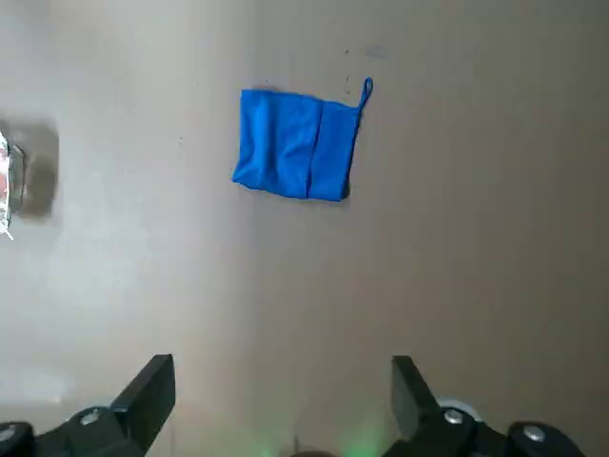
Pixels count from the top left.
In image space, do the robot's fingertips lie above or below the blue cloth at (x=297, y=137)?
In the photo, the robot's fingertips are below the blue cloth at (x=297, y=137).
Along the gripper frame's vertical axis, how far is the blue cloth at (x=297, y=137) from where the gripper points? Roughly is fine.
The gripper should go 15 cm up.
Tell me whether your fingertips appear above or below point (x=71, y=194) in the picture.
The fingertips appear below point (x=71, y=194) in the picture.
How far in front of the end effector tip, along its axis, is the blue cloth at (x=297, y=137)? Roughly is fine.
I'd say 41 cm.
